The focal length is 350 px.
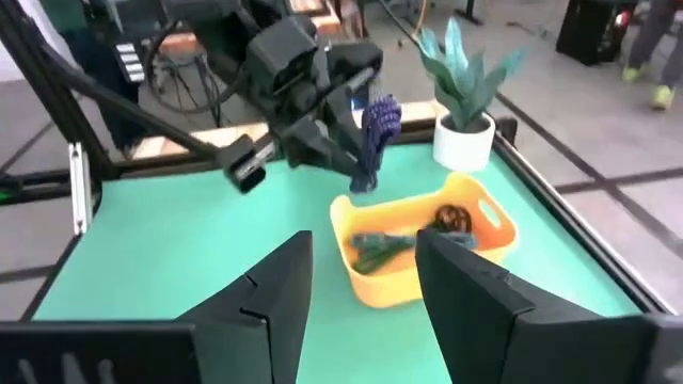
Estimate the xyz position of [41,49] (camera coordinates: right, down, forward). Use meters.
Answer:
(-0.427, -0.199, 0.492)

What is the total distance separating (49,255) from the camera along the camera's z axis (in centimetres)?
169.6

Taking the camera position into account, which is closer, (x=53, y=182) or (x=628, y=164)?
(x=53, y=182)

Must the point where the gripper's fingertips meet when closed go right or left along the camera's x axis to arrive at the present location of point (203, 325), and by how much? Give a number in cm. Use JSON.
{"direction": "left", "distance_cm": 2.4}

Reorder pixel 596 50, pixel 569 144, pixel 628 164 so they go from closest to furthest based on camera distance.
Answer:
pixel 628 164, pixel 569 144, pixel 596 50

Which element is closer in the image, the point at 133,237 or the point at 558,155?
the point at 133,237

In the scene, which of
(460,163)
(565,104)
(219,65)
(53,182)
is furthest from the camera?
(565,104)

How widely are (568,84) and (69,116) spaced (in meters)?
3.063

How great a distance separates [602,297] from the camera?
1.309 ft

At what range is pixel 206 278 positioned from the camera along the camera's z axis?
46.6 centimetres

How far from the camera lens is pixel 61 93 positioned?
528mm

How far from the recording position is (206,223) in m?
0.550

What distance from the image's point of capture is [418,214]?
504 mm

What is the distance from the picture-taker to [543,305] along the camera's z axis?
0.063m

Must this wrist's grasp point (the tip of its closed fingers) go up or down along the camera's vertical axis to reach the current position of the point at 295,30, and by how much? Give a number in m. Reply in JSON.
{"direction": "up", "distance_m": 0.137}

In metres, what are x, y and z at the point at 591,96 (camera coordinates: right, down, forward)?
(1.792, -0.656, 2.437)

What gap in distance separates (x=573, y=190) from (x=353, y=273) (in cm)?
178.9

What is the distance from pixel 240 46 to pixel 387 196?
1.114ft

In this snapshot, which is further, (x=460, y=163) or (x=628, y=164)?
(x=628, y=164)

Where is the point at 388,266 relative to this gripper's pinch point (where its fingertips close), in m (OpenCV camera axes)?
(0.055, 0.082, 0.346)

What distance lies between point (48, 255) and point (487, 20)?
4.420 m

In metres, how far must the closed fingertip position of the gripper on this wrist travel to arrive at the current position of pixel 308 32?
0.209

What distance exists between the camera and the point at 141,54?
153.4 cm

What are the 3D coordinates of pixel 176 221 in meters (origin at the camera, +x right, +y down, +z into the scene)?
(-0.262, 0.052, 0.558)

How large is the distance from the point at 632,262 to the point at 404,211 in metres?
1.426

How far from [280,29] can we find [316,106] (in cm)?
7.4

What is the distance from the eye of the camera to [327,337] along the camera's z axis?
1.280ft
